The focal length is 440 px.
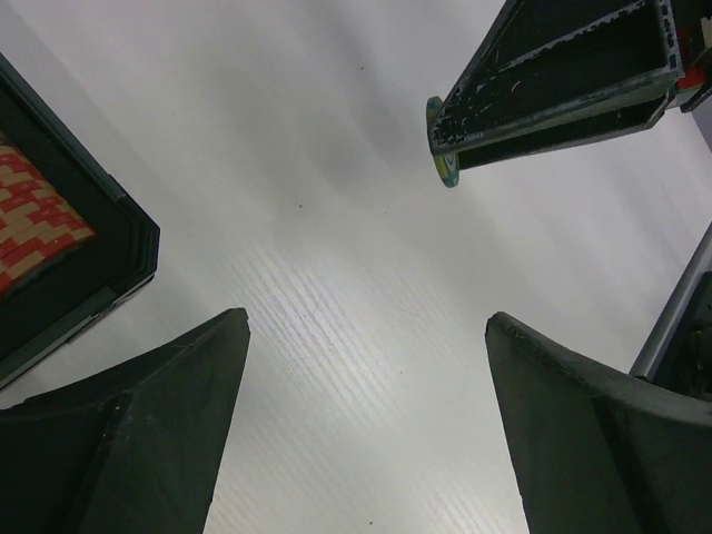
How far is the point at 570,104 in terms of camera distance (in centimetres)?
14.4

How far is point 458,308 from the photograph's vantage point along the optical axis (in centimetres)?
29.1

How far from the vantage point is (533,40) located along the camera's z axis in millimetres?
151

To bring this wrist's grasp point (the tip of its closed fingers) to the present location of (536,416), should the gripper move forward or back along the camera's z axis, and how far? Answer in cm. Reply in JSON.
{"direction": "back", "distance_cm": 4.6}

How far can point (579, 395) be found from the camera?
0.08 m

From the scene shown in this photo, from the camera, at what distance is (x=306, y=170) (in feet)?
0.83

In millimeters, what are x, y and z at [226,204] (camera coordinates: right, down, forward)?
(-71, -33, 227)

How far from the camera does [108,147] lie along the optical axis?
0.20m

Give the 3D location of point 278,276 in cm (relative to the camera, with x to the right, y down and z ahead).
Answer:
(-4.5, 0.5, 23.4)

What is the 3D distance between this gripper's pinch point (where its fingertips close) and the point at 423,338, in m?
0.13

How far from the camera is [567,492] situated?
0.287 feet

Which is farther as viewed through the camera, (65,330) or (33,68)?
(33,68)

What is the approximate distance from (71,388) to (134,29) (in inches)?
8.18

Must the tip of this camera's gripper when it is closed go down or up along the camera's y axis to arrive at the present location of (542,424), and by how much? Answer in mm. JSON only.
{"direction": "down", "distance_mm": 17}

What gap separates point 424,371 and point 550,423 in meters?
0.17

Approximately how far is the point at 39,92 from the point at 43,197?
0.306 feet

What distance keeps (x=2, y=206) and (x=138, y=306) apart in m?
0.08

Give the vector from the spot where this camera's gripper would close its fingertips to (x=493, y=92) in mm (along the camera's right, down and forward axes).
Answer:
(47, -83, 10)

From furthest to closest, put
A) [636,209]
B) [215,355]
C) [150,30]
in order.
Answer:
[636,209], [150,30], [215,355]

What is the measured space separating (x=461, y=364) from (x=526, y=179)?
163mm

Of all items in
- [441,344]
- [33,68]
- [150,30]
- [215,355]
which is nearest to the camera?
[215,355]

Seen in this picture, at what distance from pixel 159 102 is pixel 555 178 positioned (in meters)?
0.30

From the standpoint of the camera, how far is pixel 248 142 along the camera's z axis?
0.782ft

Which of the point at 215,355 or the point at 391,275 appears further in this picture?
the point at 391,275

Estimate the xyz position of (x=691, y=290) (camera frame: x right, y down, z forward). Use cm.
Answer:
(33.9, 2.4, 44.2)

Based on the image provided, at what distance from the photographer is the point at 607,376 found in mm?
89

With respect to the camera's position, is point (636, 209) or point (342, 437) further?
point (636, 209)
